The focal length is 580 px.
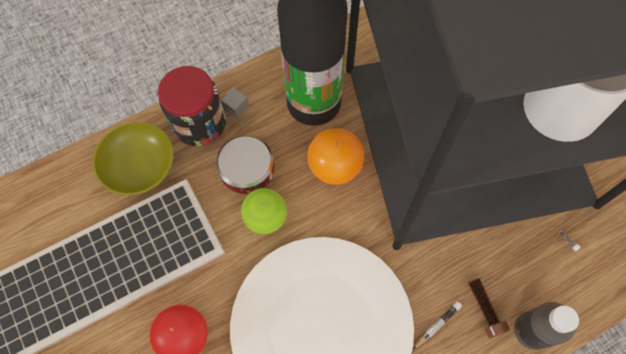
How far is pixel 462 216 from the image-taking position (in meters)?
0.844

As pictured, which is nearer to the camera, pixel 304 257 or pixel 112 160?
pixel 304 257

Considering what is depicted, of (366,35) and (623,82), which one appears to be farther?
(366,35)

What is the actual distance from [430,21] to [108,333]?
23.66 inches

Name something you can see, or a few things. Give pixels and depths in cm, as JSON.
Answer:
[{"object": "bottle", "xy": [546, 326], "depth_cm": 70.2}, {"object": "bolt", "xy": [488, 310], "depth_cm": 78.2}, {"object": "keyboard", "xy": [103, 269], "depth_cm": 81.4}, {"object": "pencil", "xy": [438, 324], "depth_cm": 78.7}]

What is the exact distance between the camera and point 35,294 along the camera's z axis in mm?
802

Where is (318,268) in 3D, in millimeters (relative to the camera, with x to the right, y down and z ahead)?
(8, 131, 819)

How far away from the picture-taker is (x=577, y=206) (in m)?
0.848

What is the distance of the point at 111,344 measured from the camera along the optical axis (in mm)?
790

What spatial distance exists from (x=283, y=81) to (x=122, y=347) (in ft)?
1.546

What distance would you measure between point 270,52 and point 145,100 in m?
0.984

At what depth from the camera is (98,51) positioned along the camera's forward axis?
6.243ft

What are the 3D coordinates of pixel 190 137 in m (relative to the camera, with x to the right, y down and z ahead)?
(-0.184, -0.059, 0.866)

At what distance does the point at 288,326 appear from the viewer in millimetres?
792

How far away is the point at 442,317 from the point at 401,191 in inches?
7.51

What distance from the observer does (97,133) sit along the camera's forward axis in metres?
0.911

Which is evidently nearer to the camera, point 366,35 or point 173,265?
point 173,265

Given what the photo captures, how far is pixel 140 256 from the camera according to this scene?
818mm
